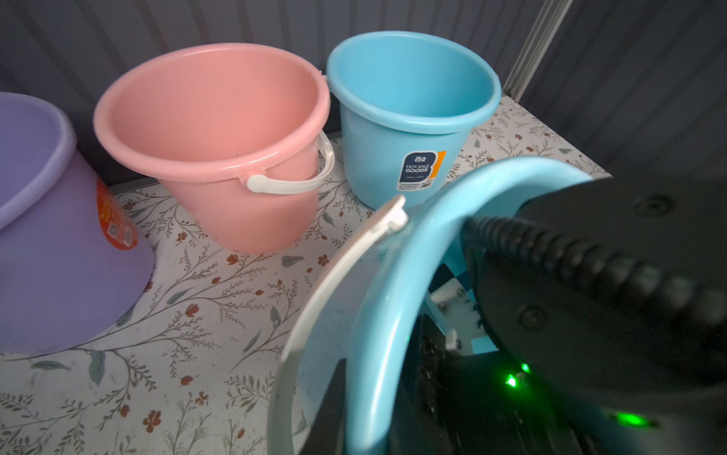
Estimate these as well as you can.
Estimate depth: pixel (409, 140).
I'd estimate 284 millimeters.

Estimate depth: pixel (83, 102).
I'd estimate 343 millimeters.

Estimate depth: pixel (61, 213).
I'd estimate 208 millimeters.

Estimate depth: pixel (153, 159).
I'd estimate 200 millimeters.

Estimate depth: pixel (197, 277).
I'd estimate 340 millimeters.

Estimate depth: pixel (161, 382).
I'd estimate 274 millimeters.

